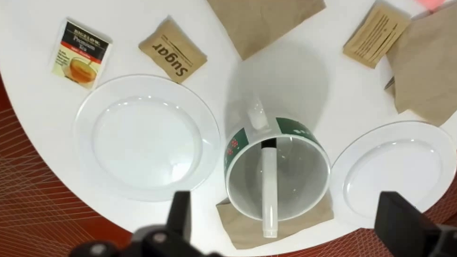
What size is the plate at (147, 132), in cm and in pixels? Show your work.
Actual span ≈ 18.1 cm
Opposite edges: (75, 138), (219, 138)
Span in pixels = 219 - 75 = 144 px
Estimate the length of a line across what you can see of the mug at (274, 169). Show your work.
Actual span ≈ 12.8 cm
Opposite edges: (228, 141), (321, 198)
Span in pixels = √((321 - 228)² + (198 - 141)²) = 109 px
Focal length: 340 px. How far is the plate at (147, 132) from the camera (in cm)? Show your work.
Depth = focal length × actual span / span in pixels = 340 × 18.1 / 144 = 42.7 cm
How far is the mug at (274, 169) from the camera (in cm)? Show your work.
Depth = focal length × actual span / span in pixels = 340 × 12.8 / 109 = 39.9 cm
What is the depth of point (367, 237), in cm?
94.8
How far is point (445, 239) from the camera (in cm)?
11.5
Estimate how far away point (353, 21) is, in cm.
38.6
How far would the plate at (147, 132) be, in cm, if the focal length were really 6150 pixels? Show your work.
Depth = focal length × actual span / span in pixels = 6150 × 18.1 / 144 = 773.0 cm
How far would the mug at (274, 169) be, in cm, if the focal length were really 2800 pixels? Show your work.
Depth = focal length × actual span / span in pixels = 2800 × 12.8 / 109 = 328.8 cm
